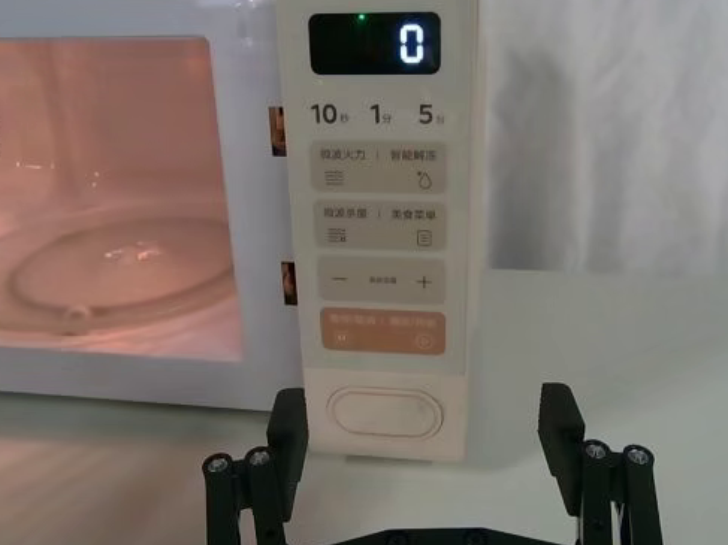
The length of the orange key is about 5.9 centimeters.
The actual distance between the control panel at (377,206) and the button at (383,411) is close to 10.9 centimeters.
The distance from the camera to the button comes out to 29.5 centimeters.
